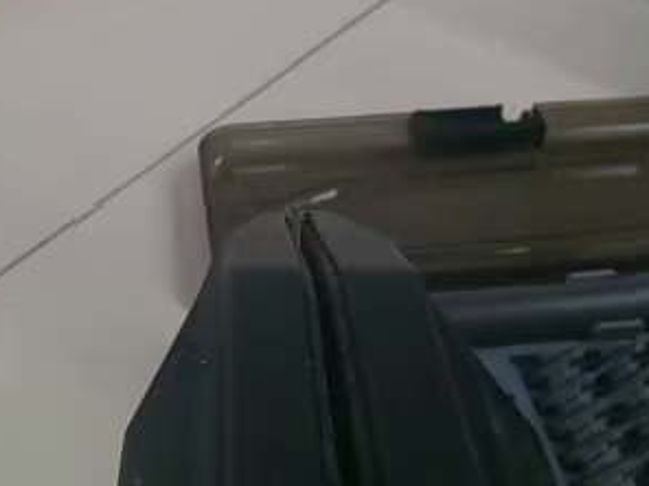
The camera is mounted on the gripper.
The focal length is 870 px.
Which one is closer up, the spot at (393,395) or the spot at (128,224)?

spot at (393,395)

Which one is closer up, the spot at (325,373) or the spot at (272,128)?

spot at (325,373)

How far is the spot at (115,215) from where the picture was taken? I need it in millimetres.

279

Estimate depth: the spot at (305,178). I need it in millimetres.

288

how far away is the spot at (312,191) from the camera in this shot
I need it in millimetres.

285

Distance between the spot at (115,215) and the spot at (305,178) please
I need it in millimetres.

64

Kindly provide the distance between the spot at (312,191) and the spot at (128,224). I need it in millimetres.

61

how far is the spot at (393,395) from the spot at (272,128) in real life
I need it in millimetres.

244

